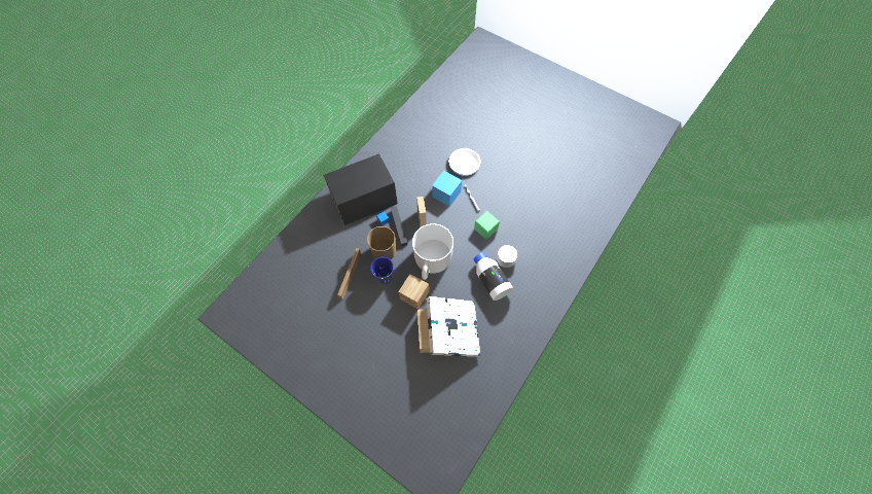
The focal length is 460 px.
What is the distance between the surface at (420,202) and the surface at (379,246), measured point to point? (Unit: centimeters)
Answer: Around 13.6 cm
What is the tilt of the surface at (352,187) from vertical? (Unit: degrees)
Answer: Around 90°
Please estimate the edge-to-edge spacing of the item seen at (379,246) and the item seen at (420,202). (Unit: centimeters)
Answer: Around 7.3 cm
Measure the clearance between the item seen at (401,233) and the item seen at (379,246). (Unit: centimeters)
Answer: Around 1.3 cm
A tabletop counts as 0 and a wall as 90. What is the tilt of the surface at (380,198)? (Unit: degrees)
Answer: Around 90°
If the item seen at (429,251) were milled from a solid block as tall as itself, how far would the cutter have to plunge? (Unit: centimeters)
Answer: Around 6.9 cm
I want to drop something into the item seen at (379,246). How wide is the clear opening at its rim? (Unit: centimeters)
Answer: Around 5.8 cm
